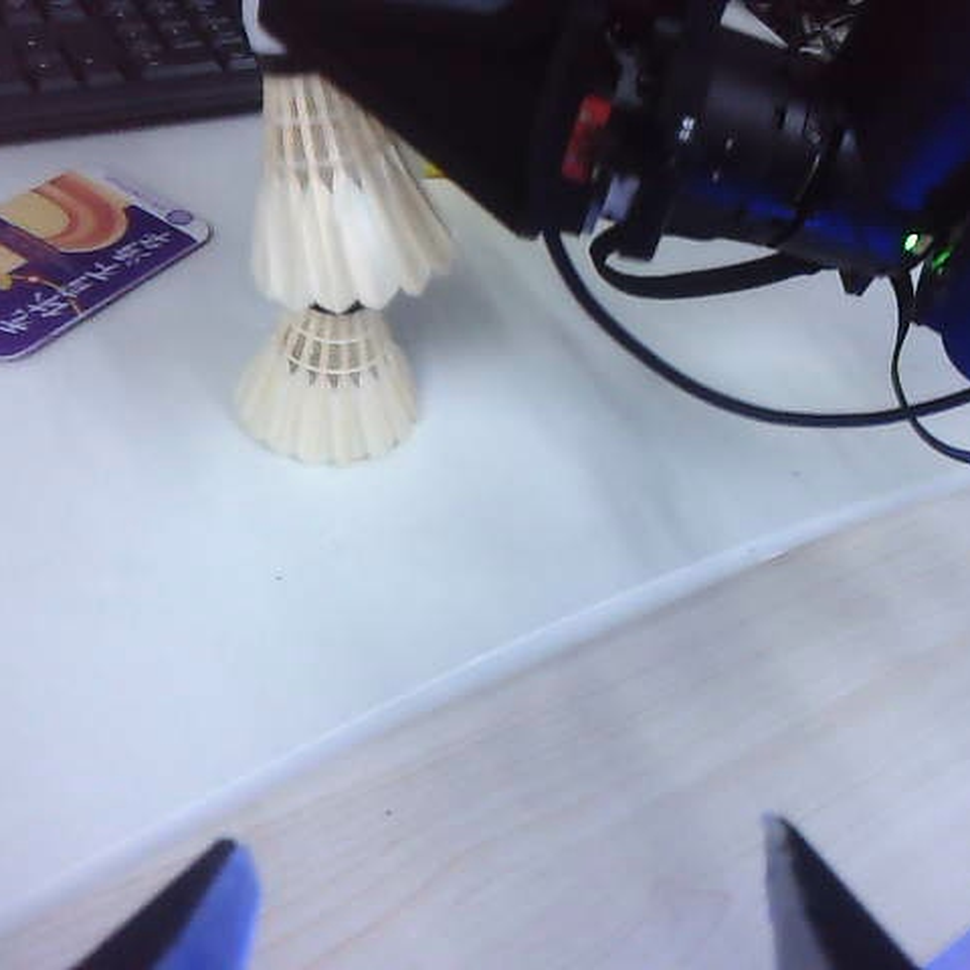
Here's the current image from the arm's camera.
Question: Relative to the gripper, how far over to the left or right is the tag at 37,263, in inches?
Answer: left: 8.4 inches

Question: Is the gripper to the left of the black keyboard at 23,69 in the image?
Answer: no

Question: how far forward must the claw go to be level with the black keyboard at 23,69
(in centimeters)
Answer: 37.4 centimeters

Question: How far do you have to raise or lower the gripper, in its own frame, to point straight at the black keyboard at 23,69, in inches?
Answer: up: 1.8 inches

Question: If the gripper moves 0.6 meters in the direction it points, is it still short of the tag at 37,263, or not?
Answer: no

